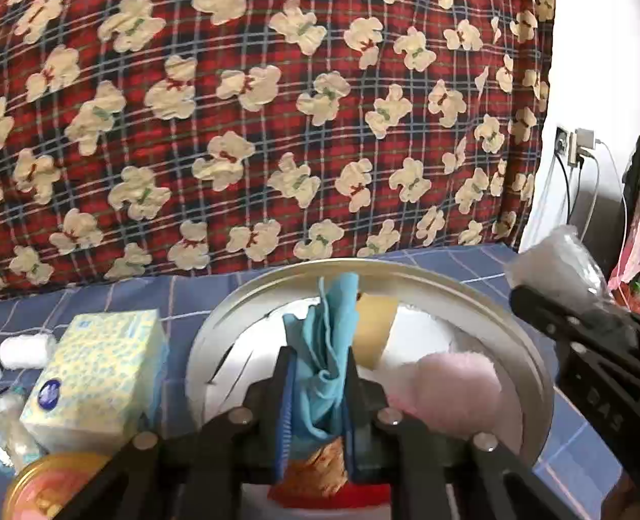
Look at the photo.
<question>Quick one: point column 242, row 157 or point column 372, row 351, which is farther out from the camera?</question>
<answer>point column 242, row 157</answer>
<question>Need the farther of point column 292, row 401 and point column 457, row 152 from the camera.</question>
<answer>point column 457, row 152</answer>
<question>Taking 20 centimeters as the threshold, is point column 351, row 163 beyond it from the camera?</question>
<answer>yes</answer>
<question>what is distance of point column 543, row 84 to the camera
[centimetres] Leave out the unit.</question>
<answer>43.3</answer>
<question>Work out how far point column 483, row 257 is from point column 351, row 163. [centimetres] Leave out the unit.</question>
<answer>30.7</answer>
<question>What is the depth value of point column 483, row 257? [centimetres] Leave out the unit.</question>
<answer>52.3</answer>
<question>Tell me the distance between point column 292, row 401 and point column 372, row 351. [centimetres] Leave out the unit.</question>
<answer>17.2</answer>
